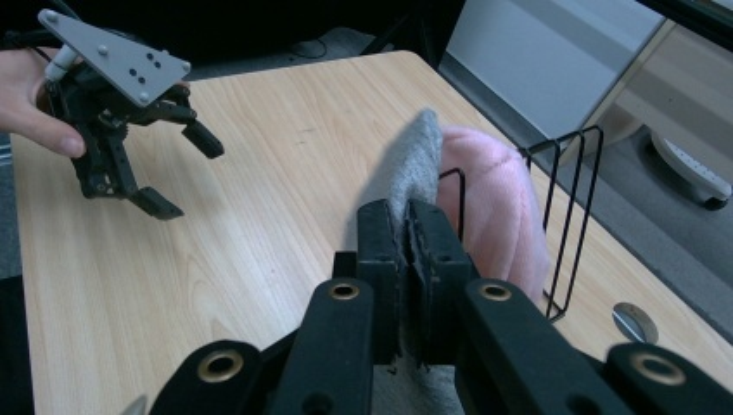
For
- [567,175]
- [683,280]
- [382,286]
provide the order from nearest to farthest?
1. [382,286]
2. [683,280]
3. [567,175]

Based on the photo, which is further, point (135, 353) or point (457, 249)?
point (135, 353)

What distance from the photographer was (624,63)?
47.15 inches

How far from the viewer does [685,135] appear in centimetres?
115.0

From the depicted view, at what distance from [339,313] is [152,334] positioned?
1.030 feet

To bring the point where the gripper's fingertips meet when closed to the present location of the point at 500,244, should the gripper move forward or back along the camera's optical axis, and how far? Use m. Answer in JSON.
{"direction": "forward", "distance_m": 0.112}

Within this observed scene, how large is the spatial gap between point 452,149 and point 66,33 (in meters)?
0.255

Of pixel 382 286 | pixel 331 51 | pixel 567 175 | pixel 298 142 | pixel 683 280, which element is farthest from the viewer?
pixel 331 51

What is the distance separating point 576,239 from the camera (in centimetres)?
46.8

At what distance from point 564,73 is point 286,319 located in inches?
56.15

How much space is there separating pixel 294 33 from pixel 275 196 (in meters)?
1.402

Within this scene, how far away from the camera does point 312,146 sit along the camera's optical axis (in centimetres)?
48.9

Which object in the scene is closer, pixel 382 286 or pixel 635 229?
pixel 382 286

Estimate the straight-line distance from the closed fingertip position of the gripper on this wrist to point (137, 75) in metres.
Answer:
0.250

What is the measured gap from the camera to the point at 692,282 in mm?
1241

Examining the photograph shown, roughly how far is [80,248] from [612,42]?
1.483m

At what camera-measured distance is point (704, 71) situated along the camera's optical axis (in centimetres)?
106.8

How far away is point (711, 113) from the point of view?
1.084 m

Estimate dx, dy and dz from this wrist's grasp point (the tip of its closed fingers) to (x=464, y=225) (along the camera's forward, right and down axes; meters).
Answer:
(0.130, 0.055, 0.005)

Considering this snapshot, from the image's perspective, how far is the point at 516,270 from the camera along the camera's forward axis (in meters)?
0.224

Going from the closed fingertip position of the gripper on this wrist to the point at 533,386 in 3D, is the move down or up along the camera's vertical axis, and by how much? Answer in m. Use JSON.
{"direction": "down", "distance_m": 0.017}

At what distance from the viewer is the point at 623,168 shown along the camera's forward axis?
1.573 metres

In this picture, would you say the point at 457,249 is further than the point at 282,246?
No

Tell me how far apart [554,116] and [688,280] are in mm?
723

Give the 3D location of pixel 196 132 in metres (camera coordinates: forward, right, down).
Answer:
(0.373, -0.169, -0.075)

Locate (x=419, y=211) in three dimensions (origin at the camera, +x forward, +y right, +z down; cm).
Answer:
(10.8, 1.5, 0.1)

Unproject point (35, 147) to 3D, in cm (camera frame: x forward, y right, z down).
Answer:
(41.1, -36.4, -6.6)
